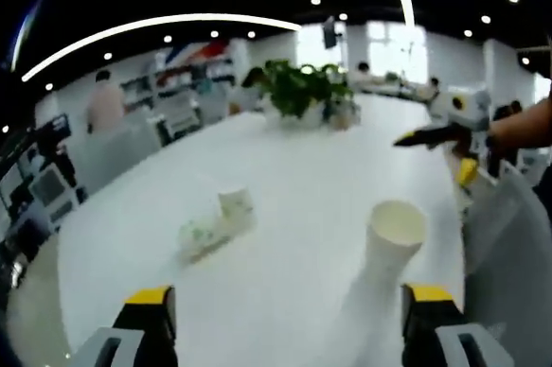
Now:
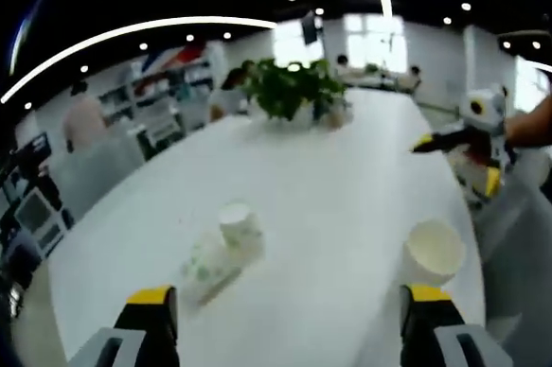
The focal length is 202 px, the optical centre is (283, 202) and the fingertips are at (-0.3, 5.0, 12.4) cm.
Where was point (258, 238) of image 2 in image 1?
[249, 213]
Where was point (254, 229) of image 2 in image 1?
[246, 204]
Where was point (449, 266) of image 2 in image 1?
[412, 237]
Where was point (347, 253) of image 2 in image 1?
[329, 234]
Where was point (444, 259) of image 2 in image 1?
[407, 232]
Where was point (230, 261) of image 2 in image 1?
[222, 228]
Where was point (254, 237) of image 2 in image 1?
[246, 211]
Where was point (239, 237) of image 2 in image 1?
[231, 208]
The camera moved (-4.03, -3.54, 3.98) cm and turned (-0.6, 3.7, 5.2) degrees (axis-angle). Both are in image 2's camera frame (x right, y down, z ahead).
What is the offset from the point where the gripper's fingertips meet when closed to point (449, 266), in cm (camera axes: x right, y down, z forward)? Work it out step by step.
Same point in image 1: (412, 237)
Lens distortion: too large to triangulate
Depth ≈ 13.2 cm
Right of the camera ≈ 15.3 cm
Down from the camera ≈ 5.9 cm
From the fingertips = (right, down, depth) − fingertips = (15.3, 5.9, 13.2) − (-0.3, 5.0, 12.4) = (15.6, 0.9, 0.8) cm
Between the fingers? no
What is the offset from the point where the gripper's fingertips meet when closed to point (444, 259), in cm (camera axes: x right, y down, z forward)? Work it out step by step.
Same point in image 1: (407, 232)
Lens distortion: too large to triangulate
Depth ≈ 13.9 cm
Right of the camera ≈ 15.2 cm
Down from the camera ≈ 5.4 cm
From the fingertips = (right, down, depth) − fingertips = (15.2, 5.4, 13.9) − (-0.3, 5.0, 12.4) = (15.5, 0.4, 1.5) cm
Between the fingers? no
